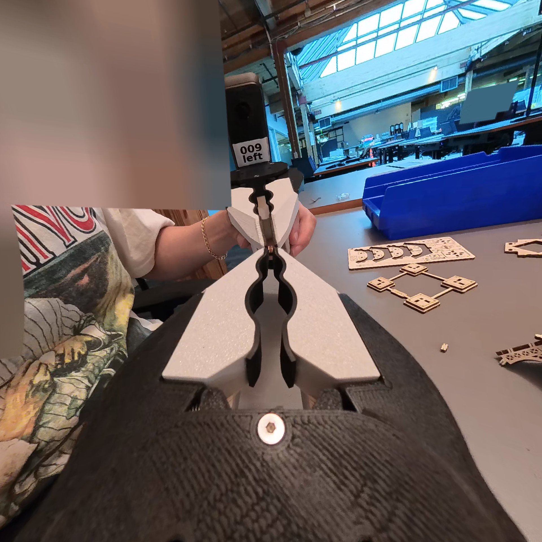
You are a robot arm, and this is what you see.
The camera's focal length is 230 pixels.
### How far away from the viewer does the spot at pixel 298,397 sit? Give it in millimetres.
~188 millimetres

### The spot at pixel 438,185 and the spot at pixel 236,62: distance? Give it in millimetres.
~5537 millimetres

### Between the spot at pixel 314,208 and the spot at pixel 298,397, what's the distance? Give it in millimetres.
~701 millimetres

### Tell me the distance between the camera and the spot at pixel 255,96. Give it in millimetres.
~212 millimetres

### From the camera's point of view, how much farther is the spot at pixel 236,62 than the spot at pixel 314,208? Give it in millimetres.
~3496 millimetres

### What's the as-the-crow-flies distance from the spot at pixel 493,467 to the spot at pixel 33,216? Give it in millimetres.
~401 millimetres

